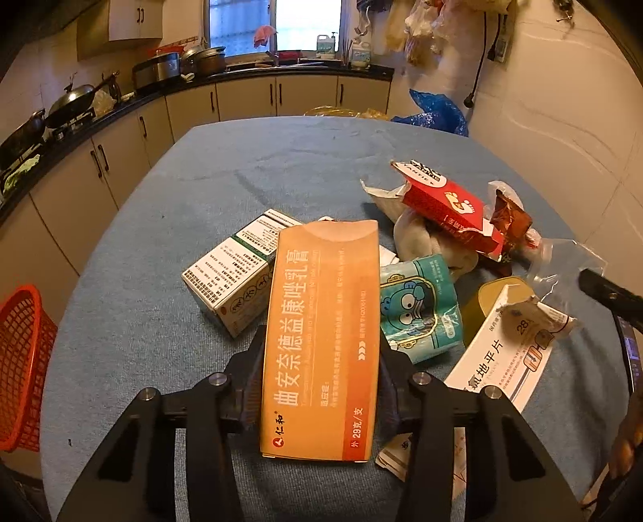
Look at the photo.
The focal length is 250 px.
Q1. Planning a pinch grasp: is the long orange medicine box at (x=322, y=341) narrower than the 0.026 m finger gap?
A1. nope

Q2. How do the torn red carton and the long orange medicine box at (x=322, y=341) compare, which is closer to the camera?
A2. the long orange medicine box

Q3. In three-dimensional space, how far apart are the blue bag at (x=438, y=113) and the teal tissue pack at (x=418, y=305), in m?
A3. 0.877 m

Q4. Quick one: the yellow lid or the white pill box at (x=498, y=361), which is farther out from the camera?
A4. the yellow lid

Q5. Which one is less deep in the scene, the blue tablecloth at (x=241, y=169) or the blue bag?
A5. the blue tablecloth

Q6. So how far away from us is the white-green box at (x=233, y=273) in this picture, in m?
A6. 0.123 m

